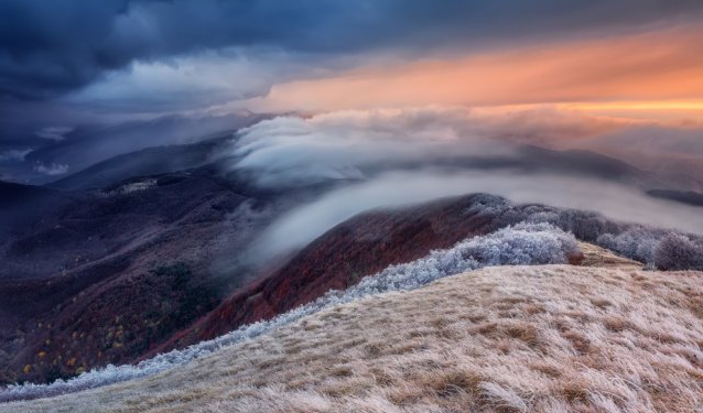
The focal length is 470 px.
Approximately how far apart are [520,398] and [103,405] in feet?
43.5

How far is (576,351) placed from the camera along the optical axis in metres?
8.87

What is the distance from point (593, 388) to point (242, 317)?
5959cm

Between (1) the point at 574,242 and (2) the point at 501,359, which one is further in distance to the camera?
(1) the point at 574,242

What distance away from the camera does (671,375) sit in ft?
24.4

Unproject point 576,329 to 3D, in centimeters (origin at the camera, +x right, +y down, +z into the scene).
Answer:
(484, 266, 1012)

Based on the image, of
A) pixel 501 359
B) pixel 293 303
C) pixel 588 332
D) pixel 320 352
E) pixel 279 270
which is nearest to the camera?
pixel 501 359

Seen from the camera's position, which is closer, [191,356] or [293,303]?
[191,356]

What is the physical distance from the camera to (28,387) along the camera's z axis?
1145 inches

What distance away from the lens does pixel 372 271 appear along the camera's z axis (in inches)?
2012

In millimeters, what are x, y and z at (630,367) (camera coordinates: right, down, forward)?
(4514, 2603, 7618)

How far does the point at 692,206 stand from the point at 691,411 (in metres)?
60.6

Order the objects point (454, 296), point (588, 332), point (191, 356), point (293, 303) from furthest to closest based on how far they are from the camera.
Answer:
point (293, 303)
point (191, 356)
point (454, 296)
point (588, 332)

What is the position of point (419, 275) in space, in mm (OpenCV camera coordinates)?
(3835, 3942, 26596)

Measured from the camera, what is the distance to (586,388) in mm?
6566

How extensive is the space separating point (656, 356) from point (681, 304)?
7468mm

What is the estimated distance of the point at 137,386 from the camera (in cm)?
1773

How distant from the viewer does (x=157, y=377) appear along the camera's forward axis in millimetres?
18890

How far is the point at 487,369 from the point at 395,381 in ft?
5.24

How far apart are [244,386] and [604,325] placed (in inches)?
339

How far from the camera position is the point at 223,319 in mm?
65525

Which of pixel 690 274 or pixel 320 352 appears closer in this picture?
pixel 320 352

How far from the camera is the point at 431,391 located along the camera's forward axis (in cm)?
721
